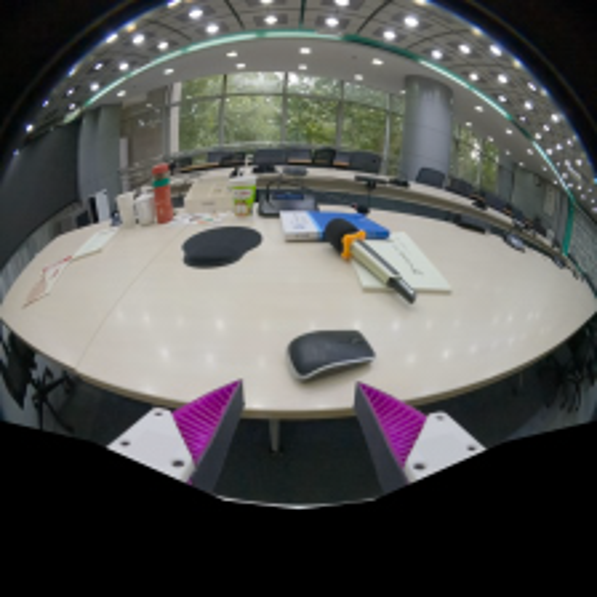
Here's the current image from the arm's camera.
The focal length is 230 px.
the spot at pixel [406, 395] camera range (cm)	24.2
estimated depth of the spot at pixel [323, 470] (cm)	74.2
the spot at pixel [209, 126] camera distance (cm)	388.3
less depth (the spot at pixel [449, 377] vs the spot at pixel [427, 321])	spot at pixel [449, 377]
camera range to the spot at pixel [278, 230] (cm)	64.1
